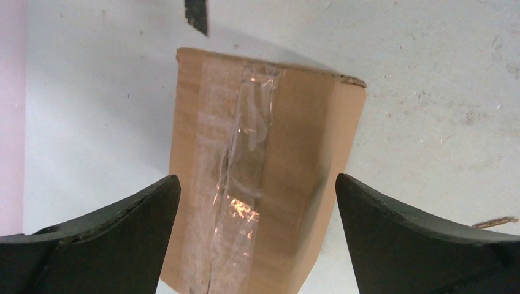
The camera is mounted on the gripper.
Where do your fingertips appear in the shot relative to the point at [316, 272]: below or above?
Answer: above
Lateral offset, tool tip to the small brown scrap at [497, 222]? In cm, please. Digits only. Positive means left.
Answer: -18.7
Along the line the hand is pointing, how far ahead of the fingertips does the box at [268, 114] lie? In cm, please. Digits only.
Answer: 1.8
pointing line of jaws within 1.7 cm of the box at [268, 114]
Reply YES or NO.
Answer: NO
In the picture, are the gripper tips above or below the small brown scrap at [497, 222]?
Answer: above
